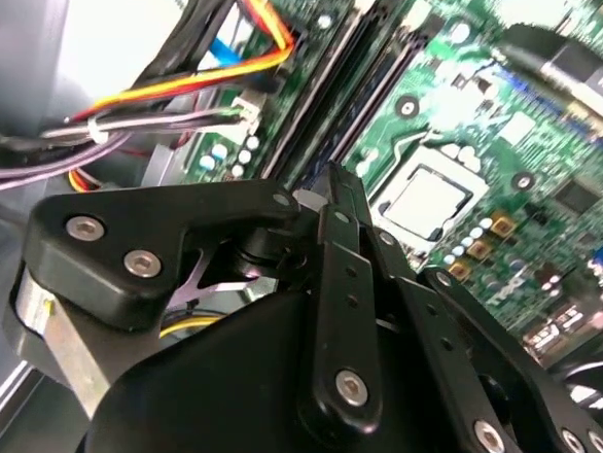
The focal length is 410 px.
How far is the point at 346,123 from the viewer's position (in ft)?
0.64

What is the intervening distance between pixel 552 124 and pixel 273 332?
18.4 centimetres

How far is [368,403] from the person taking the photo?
2.52 inches

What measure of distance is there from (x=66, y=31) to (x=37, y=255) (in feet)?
0.61

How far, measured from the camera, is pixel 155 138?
9.06 inches

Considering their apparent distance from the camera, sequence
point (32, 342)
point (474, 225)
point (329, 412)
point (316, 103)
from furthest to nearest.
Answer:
point (474, 225)
point (316, 103)
point (32, 342)
point (329, 412)

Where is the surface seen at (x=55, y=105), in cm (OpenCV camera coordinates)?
(-13.8, -6.8, 22.7)

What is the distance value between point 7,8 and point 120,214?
0.19 metres

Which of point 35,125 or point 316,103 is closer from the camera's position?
point 316,103

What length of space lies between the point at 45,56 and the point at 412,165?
201 millimetres

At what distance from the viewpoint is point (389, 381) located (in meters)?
0.08

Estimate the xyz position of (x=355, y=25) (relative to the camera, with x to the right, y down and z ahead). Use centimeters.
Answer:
(2.2, -8.2, 16.4)

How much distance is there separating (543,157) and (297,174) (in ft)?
0.41

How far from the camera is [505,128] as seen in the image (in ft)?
0.64

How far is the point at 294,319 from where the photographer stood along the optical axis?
0.276 ft

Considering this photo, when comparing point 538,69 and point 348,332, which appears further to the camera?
point 538,69

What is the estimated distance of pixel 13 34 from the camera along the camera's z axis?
0.683 feet

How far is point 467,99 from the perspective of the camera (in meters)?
0.19

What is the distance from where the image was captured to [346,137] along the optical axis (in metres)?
0.20

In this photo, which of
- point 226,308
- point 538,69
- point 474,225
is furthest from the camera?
point 226,308

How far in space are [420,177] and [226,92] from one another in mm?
105

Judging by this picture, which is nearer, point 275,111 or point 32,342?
point 32,342

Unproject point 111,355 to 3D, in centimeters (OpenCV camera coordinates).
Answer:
(-3.2, 2.2, 6.9)
